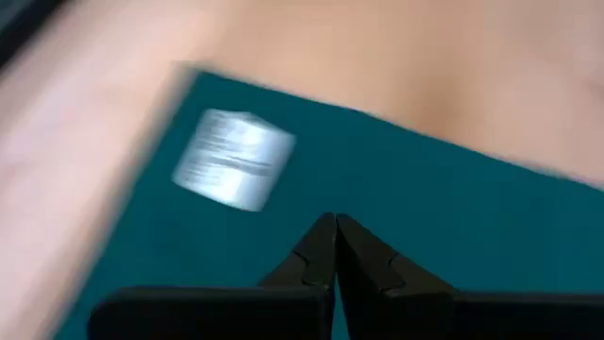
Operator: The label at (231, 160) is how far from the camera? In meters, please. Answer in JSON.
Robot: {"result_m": 0.178}
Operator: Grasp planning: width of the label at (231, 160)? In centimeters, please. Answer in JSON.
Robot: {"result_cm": 5.8}
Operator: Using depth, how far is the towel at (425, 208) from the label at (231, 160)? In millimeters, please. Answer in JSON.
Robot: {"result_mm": 116}
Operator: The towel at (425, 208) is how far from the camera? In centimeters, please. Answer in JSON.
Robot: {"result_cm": 17.8}
